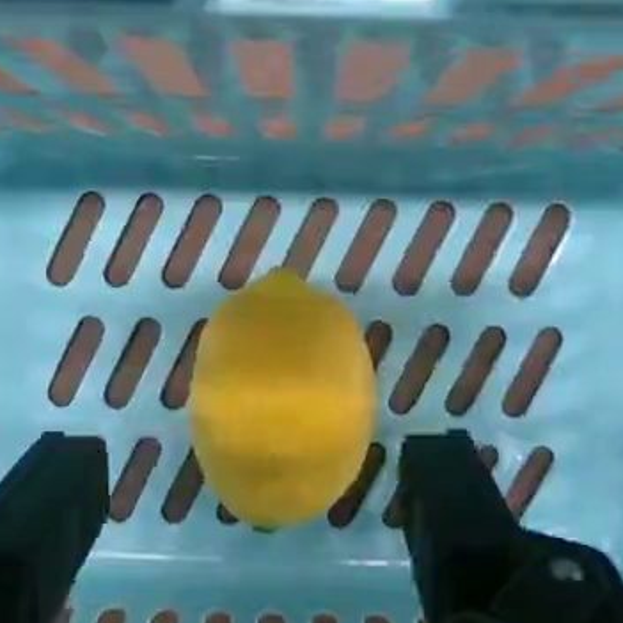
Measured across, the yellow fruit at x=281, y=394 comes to 61 mm.
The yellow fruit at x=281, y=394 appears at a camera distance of 207 mm.
